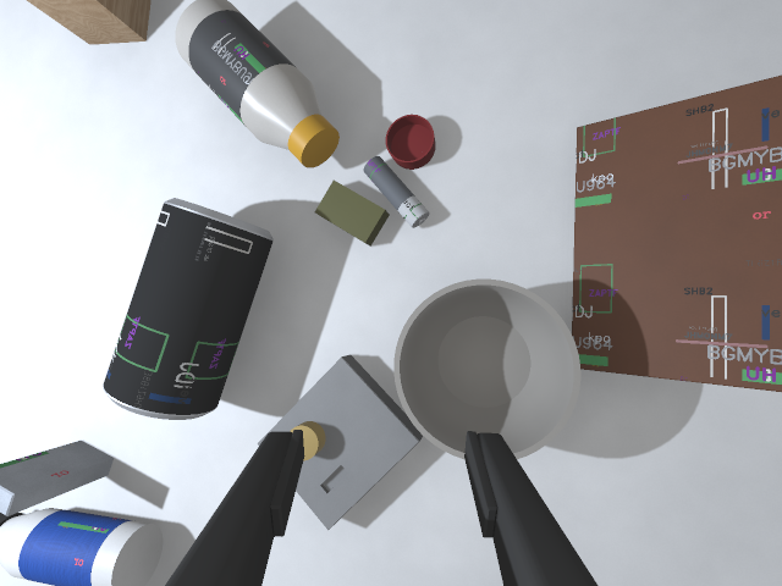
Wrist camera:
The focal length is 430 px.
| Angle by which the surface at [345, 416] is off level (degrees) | 0 |
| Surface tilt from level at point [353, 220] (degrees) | 0 |
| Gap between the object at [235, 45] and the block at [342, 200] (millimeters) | 15 |
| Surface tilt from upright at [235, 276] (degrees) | 24 |
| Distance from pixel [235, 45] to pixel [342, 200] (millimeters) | 110 |
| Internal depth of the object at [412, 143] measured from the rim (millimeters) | 10 |
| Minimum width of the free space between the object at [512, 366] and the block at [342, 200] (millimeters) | 61 |
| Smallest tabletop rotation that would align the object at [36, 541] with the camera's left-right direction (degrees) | 2 |
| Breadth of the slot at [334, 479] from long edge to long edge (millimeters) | 6 |
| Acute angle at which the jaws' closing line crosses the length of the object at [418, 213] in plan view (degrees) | 50 |
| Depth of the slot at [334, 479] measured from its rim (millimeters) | 3 |
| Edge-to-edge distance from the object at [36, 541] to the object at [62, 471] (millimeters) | 20 |
